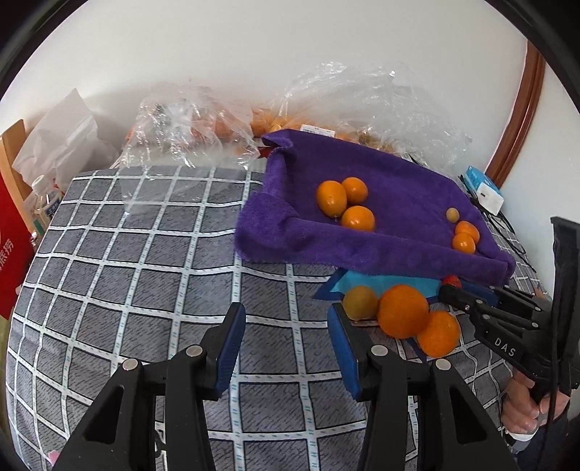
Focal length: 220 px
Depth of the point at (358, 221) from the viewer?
Looks like 19 cm.

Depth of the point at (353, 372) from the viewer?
Looks like 7 cm.

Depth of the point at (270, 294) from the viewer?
Looks like 16 cm.

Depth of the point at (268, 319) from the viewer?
Looks like 15 cm.

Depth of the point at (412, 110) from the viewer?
Looks like 34 cm.

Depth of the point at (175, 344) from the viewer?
Looks like 12 cm.

